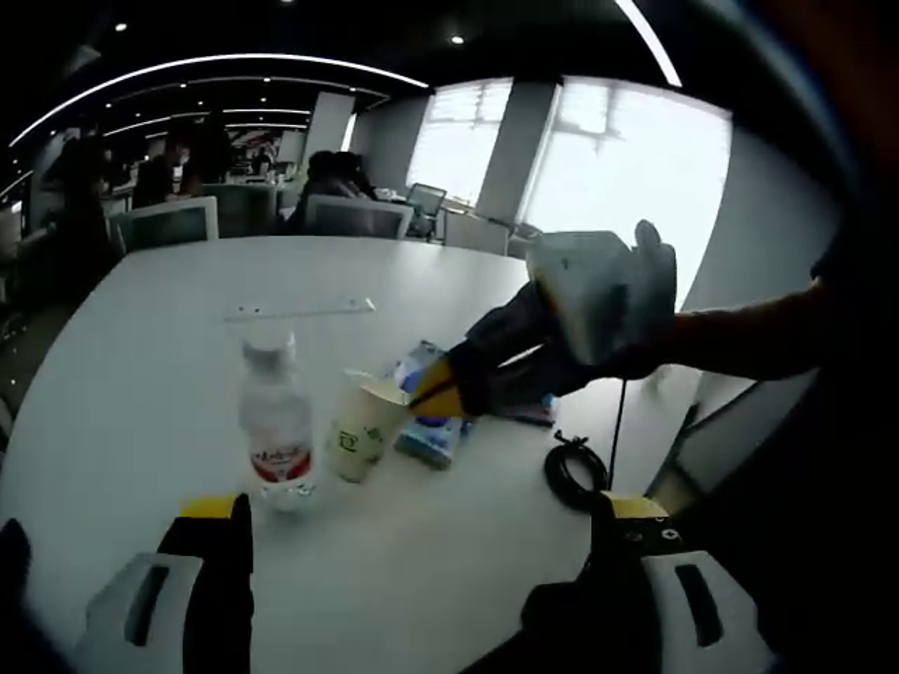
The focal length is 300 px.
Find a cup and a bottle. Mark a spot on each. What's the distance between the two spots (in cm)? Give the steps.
Cup: at (372, 413), depth ≈ 22.2 cm
Bottle: at (276, 410), depth ≈ 16.5 cm
Gap in the image plane ≈ 5.2 cm
Depth gap = 22.2 − 16.5 = 5.7 cm
Total distance = √(gap in the image plane² + depth gap²) = √(5.2² + 5.7²) = 7.7 cm
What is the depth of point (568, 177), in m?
2.28
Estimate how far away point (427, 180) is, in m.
4.02
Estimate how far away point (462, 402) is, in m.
0.20
